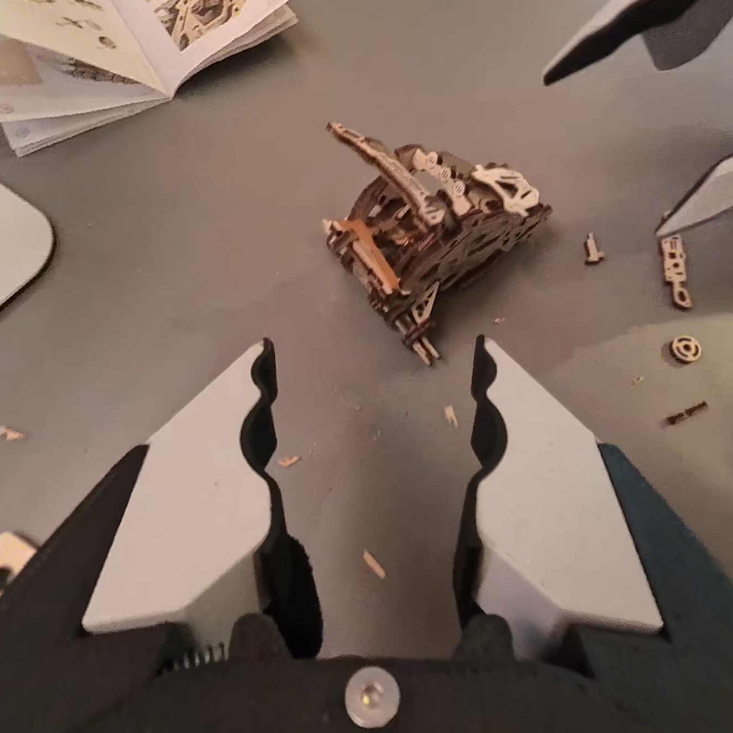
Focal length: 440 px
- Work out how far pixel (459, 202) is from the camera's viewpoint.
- 17.3 centimeters
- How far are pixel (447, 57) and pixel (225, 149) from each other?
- 15.0 centimeters
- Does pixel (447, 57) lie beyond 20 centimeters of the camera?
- yes
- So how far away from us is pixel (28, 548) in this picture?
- 17.0 centimeters
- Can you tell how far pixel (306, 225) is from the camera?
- 23.4 centimeters
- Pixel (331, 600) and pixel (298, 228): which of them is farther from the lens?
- pixel (298, 228)
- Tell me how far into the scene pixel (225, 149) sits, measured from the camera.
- 25.5 centimeters
